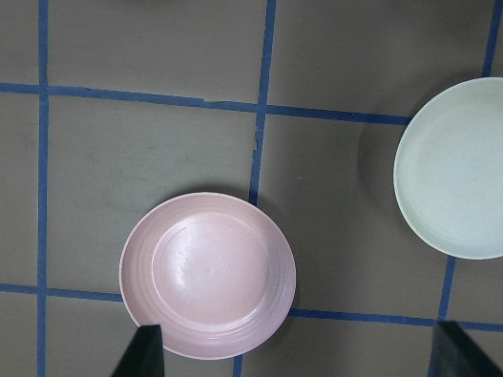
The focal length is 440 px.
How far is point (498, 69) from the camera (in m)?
0.487
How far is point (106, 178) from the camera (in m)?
0.506
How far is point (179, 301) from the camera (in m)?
0.530
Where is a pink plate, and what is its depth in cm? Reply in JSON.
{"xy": [207, 268], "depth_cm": 52.4}
